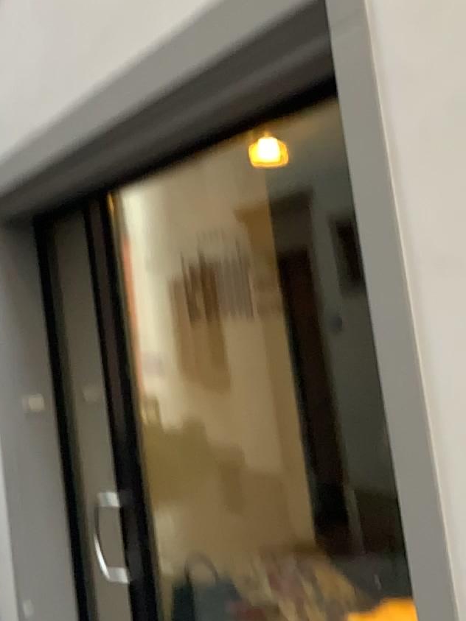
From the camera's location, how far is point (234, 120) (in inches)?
125

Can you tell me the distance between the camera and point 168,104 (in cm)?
335

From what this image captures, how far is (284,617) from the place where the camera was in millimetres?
4620

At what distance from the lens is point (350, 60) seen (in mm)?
2345

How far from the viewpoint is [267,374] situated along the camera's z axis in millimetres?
4948

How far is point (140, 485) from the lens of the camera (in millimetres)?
4777

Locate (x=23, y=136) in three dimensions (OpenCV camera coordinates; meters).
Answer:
(-0.80, -0.66, 4.48)

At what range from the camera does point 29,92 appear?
14.5 feet

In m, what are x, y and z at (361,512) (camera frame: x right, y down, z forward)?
(0.53, 0.83, 5.09)

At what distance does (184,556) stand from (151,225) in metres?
1.31

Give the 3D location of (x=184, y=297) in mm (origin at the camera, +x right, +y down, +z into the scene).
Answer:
(-195, -55, 4816)

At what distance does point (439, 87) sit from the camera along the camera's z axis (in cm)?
207

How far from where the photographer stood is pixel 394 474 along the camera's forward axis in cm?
239
